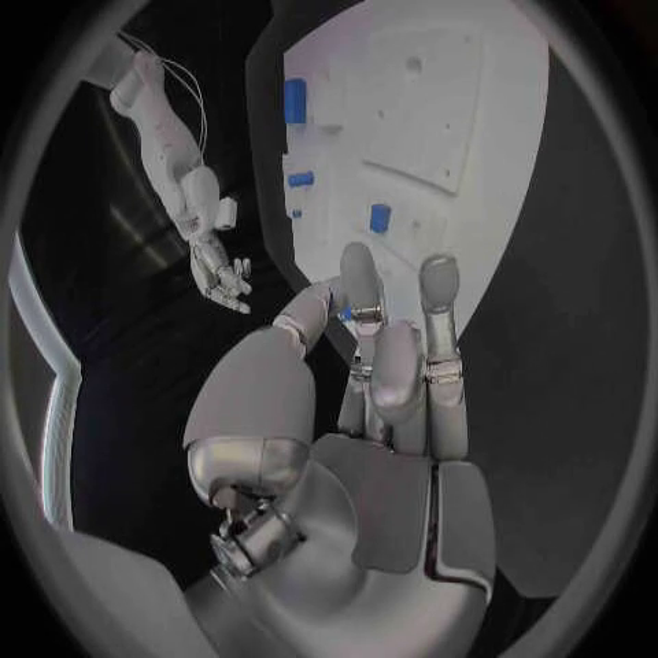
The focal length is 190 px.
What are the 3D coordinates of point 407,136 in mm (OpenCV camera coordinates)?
(66, -132, 118)

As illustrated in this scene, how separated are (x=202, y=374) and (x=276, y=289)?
606 millimetres

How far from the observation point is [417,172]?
126 millimetres

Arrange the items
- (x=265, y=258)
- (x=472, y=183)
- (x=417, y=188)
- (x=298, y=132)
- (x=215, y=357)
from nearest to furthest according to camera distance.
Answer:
(x=472, y=183) < (x=417, y=188) < (x=298, y=132) < (x=215, y=357) < (x=265, y=258)

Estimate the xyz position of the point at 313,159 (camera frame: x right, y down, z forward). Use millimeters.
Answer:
(-26, -198, 229)

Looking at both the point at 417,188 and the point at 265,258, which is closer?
the point at 417,188

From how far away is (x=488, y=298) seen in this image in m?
0.12

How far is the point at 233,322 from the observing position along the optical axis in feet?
3.24

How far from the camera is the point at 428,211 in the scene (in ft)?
0.44

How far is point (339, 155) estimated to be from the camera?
0.649ft

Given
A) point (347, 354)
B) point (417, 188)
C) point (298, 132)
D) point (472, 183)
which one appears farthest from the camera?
point (347, 354)

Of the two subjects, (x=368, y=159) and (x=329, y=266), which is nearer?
(x=368, y=159)

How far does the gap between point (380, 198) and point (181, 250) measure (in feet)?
4.86

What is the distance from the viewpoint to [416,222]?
14.8 centimetres

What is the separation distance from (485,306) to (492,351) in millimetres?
36

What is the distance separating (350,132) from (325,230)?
0.13 meters

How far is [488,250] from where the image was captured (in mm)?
107

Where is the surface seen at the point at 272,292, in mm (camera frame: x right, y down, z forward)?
(-375, -181, 1132)

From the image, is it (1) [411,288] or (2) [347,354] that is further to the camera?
(2) [347,354]

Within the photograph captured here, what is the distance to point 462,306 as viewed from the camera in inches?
5.60

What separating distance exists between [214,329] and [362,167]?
1068 mm

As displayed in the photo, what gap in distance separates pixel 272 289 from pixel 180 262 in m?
0.79

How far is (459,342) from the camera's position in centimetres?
15.7
